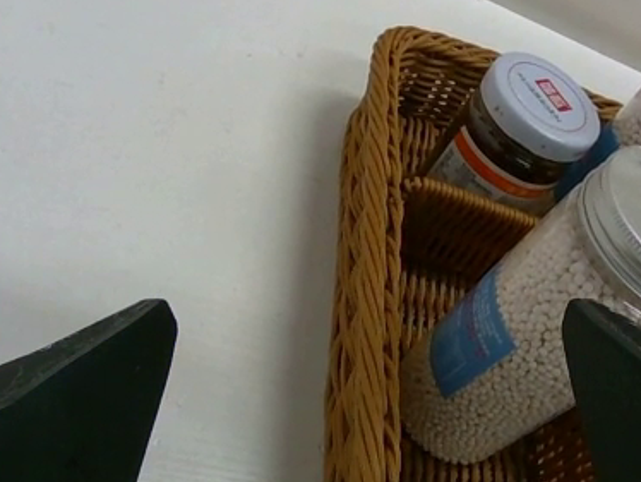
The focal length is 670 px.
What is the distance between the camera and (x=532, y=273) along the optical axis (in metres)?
0.21

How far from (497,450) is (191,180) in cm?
19.1

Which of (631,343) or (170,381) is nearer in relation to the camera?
(631,343)

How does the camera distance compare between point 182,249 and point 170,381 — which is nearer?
point 170,381

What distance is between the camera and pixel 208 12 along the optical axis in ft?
1.36

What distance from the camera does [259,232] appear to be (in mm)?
332

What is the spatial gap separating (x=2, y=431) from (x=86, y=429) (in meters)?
0.02

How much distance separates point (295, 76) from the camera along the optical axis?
409mm

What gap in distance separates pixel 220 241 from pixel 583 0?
0.45 metres

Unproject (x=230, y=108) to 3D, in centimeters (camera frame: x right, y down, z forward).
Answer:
(-4.9, -7.3, 37.4)

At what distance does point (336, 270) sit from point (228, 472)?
4.38 inches

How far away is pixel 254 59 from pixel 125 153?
0.373ft

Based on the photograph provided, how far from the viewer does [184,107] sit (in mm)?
362

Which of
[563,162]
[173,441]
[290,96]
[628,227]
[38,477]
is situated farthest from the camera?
[290,96]

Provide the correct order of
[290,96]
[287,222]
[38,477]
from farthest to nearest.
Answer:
[290,96]
[287,222]
[38,477]

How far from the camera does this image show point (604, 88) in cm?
55.2

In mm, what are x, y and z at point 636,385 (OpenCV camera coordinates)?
(51, 23, 102)

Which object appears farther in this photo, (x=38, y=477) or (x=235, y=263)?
(x=235, y=263)

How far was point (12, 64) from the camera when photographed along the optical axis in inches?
13.31

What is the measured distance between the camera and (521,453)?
301 mm

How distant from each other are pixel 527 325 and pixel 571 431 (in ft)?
0.30

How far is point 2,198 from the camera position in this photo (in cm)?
29.5

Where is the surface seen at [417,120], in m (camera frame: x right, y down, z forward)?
(0.060, -0.074, 0.410)
